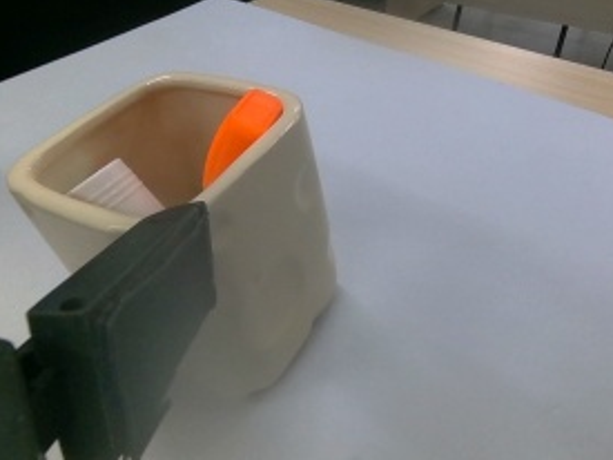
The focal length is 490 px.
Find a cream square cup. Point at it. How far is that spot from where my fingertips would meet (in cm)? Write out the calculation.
Where the fingertips would meet: at (416, 219), depth ≈ 11.2 cm
Cream square cup: at (150, 128), depth ≈ 20.4 cm
Forward = object depth − fingertip depth = 20.4 − 11.2 = 9.2 cm
Right of the fingertips ≈ -10.5 cm
Down from the fingertips ≈ -3.3 cm
Distance = √(forward² + right² + down²) = √(9.2² + (-10.5)² + (-3.3)²) = 14.3 cm
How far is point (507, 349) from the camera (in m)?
0.212
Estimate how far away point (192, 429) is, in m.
0.196
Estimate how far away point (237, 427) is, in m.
0.196
